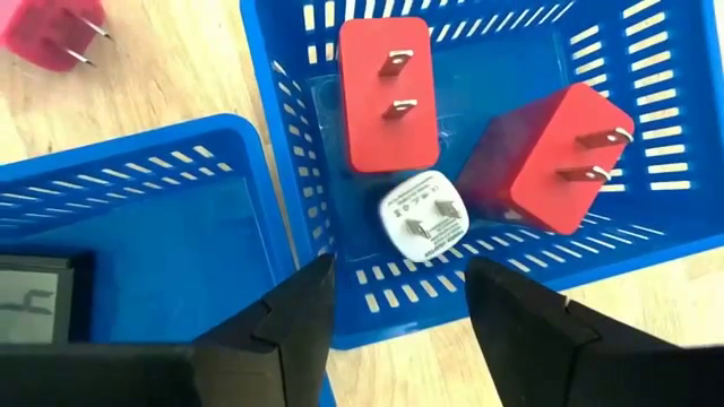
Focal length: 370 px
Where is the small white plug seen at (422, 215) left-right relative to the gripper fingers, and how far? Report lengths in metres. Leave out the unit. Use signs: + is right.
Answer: +0.010
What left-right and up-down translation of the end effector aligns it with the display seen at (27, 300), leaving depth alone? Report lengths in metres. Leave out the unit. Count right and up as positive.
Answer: [-0.143, -0.029]
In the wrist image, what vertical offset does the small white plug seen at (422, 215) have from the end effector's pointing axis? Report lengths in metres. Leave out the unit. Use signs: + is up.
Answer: +0.008
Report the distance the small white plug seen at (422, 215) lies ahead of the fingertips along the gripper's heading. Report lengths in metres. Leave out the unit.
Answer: 0.021
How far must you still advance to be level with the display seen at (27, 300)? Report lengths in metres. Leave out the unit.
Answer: 0.024
